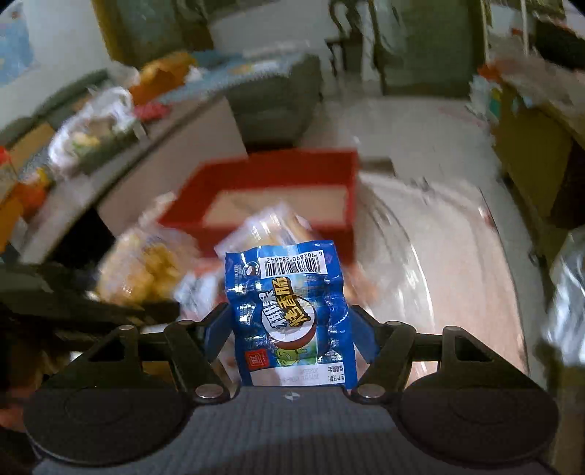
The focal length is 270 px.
camera proximity pixel <393, 261> vs pixel <334, 116>: pixel <393, 261>
pixel <86, 77> z-depth: 1.296 meters
distant one of pixel <132, 293>, pixel <387, 63>: pixel <387, 63>
pixel <146, 306> distance to camera: 0.158 meters
d(pixel <132, 293>, pixel <393, 261>): 0.278 meters
est. distance pixel <146, 306> to pixel <387, 63>: 1.958 meters
